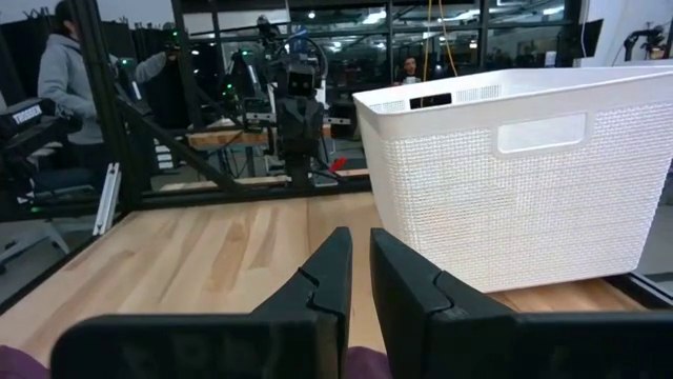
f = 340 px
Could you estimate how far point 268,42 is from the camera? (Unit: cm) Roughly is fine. I'd estimate 65 centimeters.
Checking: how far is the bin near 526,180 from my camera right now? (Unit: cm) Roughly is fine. About 33 centimeters from the camera.
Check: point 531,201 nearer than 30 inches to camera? Yes.
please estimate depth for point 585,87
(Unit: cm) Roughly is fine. Maybe 29 centimeters.
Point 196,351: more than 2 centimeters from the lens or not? Yes.
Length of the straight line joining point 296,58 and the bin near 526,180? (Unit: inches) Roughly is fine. Roughly 16 inches in a straight line.
